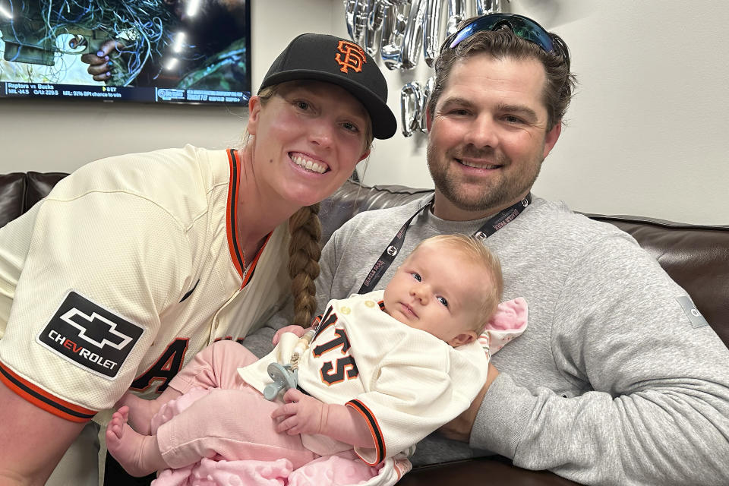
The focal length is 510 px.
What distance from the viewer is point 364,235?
165cm

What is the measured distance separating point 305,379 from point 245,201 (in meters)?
0.52

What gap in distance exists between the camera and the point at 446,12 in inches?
105

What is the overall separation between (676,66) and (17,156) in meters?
4.00

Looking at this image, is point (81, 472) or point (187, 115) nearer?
point (81, 472)

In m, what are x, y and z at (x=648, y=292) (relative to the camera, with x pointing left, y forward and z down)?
(-0.59, 1.05, 0.10)

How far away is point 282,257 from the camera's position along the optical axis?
5.44 feet

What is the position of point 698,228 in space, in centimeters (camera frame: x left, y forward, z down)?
(-86, 131, -4)

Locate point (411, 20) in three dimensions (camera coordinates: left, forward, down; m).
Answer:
(-0.27, 2.86, -1.25)

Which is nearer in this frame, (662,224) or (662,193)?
(662,224)

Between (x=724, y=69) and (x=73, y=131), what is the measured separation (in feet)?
12.8

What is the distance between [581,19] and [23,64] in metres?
3.53

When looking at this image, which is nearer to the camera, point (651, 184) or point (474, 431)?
point (474, 431)

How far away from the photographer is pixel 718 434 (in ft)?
2.91

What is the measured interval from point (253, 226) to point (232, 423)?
0.57m

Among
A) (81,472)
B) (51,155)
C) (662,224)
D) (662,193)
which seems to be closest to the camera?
(81,472)

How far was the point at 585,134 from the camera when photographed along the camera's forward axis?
1.95 metres

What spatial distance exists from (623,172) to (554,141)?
441mm

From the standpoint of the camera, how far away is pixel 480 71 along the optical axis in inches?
54.8

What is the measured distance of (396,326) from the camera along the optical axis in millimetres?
1085

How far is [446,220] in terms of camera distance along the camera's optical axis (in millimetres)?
1512

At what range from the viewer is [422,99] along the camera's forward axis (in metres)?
2.85

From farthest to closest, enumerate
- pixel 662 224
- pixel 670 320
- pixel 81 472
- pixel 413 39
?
pixel 413 39
pixel 662 224
pixel 81 472
pixel 670 320
